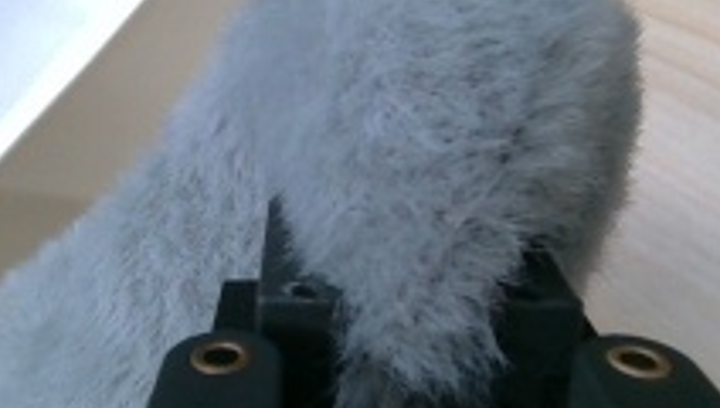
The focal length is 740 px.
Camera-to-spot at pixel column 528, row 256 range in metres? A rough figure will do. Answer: About 0.08 m from the camera.
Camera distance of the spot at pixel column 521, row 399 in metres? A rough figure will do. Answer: I'd say 0.08 m.
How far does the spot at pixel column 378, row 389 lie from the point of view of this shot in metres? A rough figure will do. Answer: It's about 0.08 m away.
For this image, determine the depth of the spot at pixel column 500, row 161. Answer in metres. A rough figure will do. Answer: The depth is 0.08 m.
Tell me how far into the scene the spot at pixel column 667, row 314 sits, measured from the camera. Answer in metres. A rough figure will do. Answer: Depth: 0.23 m.
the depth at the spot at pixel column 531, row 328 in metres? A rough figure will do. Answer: Estimated at 0.08 m.
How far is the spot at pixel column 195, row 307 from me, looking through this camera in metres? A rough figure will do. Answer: That's 0.11 m.
